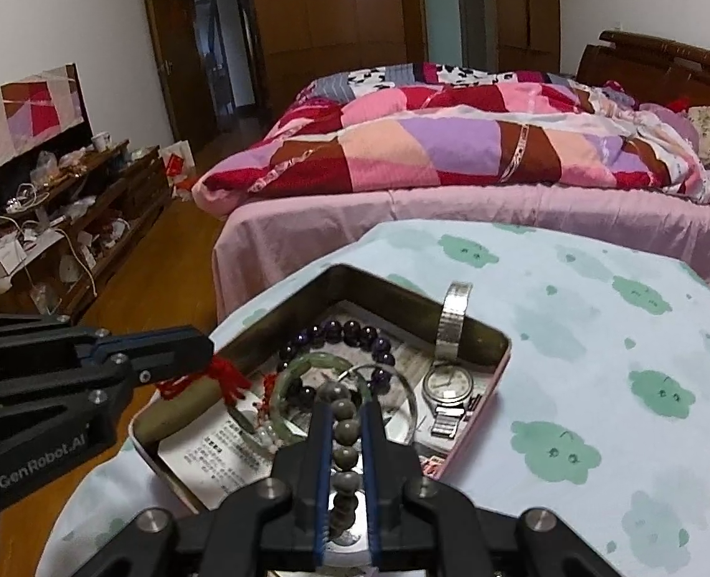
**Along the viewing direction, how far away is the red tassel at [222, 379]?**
It's about 0.180 meters away.

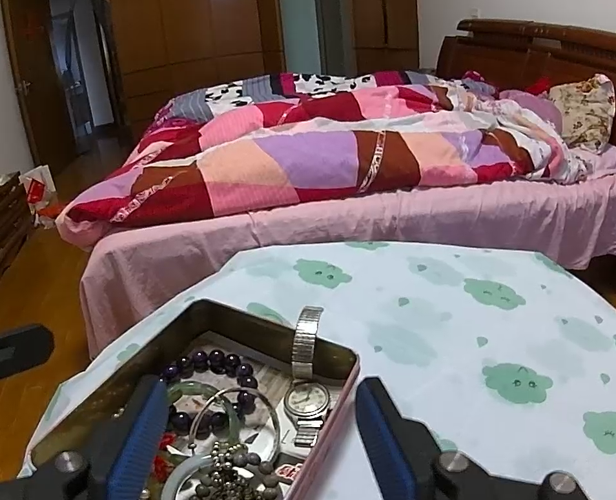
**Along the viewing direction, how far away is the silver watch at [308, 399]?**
It's about 0.281 meters away.

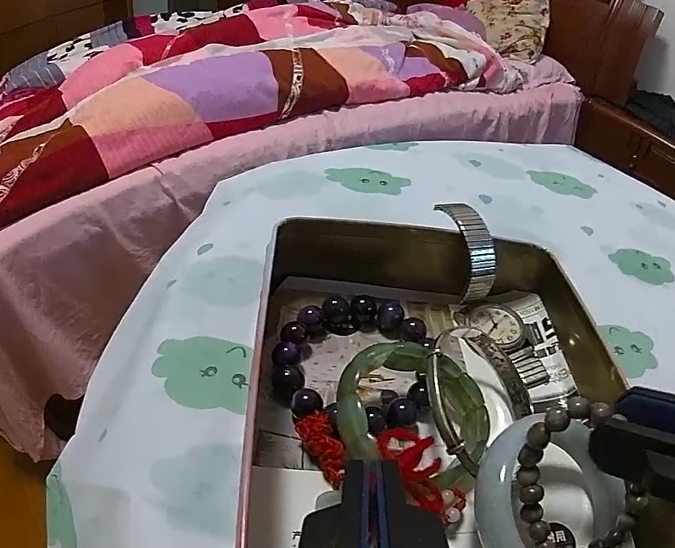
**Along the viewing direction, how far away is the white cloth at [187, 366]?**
It's about 0.197 meters away.

